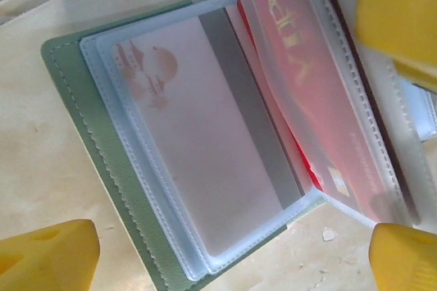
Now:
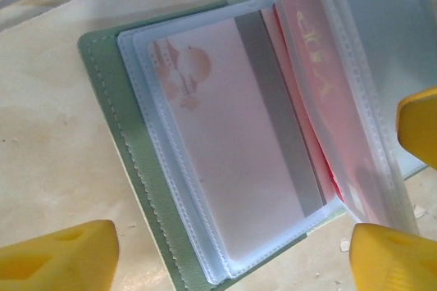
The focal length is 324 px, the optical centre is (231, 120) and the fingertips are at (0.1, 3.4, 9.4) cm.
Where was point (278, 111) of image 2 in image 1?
[249, 105]
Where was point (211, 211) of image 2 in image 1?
[186, 208]
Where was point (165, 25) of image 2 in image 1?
[128, 28]
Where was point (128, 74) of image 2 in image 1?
[93, 78]
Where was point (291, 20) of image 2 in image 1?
[260, 10]
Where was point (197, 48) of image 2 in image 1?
[162, 48]
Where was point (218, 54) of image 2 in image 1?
[184, 53]
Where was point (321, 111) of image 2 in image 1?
[297, 96]
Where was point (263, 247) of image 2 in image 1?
[242, 242]
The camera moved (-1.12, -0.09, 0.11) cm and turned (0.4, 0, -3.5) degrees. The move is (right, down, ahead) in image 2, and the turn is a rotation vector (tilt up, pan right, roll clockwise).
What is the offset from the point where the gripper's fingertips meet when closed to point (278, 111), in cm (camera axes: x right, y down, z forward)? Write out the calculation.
In image 1: (249, 105)
Lens distortion: small
Without the rotation = (249, 105) rotated by (-0.4, 0, 3.5) degrees = (250, 108)
Parallax in x = 250 - 278 = -28 px
Pixels from centre = 250 - 231 = 19 px
Depth = (focal length * move right - pixels from centre * move ahead) / parallax = (324 * (-1.12) - 19 * 0.11) / (-28) = (-362.88 - 2.09) / (-28) = -364.97 / (-28) = 13.0 cm
Right of the camera = (x - centre x) * depth / focal length = (278 - 231) * 13.0 / 324 = 1.9 cm
Down from the camera = (y - centre y) * depth / focal length = (111 - 120) * 13.0 / 324 = -0.4 cm
From the fingertips = (right, down, depth) - fingertips = (1.9, -0.4, 13.0) - (0.1, 3.4, 9.4) = (1.8, -3.8, 3.6) cm
Between the fingers? no
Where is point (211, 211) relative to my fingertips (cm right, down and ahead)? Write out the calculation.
In image 1: (186, 208)
Lens distortion: small
Without the rotation = (186, 208) rotated by (-0.4, 0, 3.5) degrees = (181, 208)
Parallax in x = 181 - 211 = -30 px
Pixels from centre = 181 - 231 = -50 px
Depth = (focal length * move right - pixels from centre * move ahead) / parallax = (324 * (-1.12) - (-50) * 0.11) / (-30) = (-362.88 - (-5.5)) / (-30) = -357.38 / (-30) = 11.9 cm
Right of the camera = (x - centre x) * depth / focal length = (211 - 231) * 11.9 / 324 = -0.7 cm
Down from the camera = (y - centre y) * depth / focal length = (211 - 120) * 11.9 / 324 = 3.3 cm
From the fingertips = (right, down, depth) - fingertips = (-0.7, 3.3, 11.9) - (0.1, 3.4, 9.4) = (-0.8, -0.1, 2.5) cm
Between the fingers? no
